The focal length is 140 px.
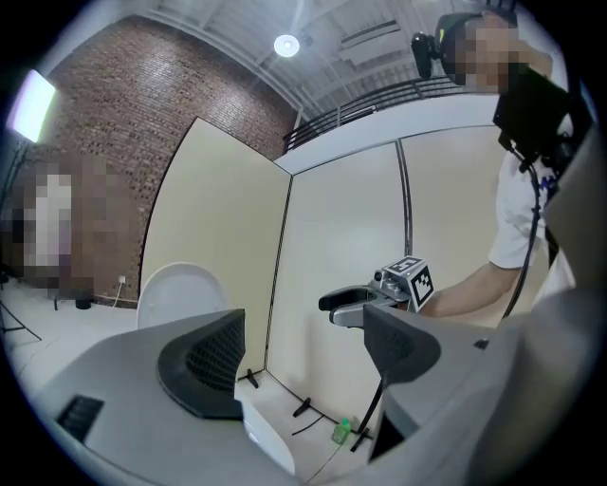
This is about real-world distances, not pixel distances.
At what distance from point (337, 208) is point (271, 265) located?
2.087 feet

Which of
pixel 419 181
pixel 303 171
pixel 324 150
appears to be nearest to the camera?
pixel 419 181

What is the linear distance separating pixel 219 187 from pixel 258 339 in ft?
3.667

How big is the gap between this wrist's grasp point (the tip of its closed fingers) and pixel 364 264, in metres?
0.661

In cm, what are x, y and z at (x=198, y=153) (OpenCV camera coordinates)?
(-61.2, -50.2, 63.9)

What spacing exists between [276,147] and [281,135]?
1.500ft

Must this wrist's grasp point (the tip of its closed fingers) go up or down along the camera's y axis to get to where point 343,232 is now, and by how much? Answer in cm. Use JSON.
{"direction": "up", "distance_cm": 9.9}

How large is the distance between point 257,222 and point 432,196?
1.039 m

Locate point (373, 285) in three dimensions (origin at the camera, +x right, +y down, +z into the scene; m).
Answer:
(0.131, 0.086, 0.249)

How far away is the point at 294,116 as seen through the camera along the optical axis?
3.403 m

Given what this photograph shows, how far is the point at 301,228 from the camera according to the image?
1.035 metres

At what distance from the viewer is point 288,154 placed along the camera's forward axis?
254.0cm

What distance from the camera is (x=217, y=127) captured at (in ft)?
2.290

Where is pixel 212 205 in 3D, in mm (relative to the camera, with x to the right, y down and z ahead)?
(-533, -200, 738)

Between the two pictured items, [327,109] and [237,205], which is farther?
[327,109]

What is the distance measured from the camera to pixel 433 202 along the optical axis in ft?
1.689

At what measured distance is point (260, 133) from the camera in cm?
263.1

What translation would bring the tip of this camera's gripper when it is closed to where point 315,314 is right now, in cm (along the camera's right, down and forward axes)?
(5.9, 40.4, 70.1)

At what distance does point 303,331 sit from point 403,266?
85.0cm

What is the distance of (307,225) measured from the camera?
3.275 feet

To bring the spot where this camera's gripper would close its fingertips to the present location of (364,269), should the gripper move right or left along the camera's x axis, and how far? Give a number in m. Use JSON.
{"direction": "right", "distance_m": 0.299}

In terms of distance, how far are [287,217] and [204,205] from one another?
625 millimetres

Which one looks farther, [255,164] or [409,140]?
[255,164]

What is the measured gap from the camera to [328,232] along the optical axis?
2.871 feet

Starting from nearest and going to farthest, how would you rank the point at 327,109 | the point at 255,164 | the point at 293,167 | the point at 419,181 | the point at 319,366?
the point at 419,181
the point at 319,366
the point at 255,164
the point at 293,167
the point at 327,109

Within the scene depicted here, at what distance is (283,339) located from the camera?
0.926 m
